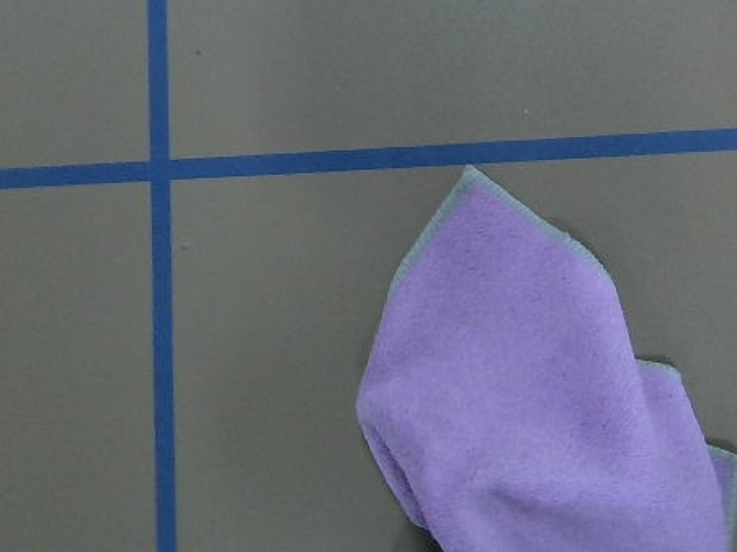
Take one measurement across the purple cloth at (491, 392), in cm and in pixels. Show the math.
Real size ≈ 14.5 cm
Opposite edges: (360, 392), (685, 392)
Size in the image = 685 − 360 = 325 px
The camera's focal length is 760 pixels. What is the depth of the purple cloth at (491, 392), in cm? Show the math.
Depth = focal length × real size / size in the image = 760 × 14.5 / 325 = 33.9 cm
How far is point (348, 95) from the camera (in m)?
0.361
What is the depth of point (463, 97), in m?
0.355
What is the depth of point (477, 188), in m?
0.353
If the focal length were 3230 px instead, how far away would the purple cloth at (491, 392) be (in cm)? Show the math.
Depth = focal length × real size / size in the image = 3230 × 14.5 / 325 = 144.1 cm
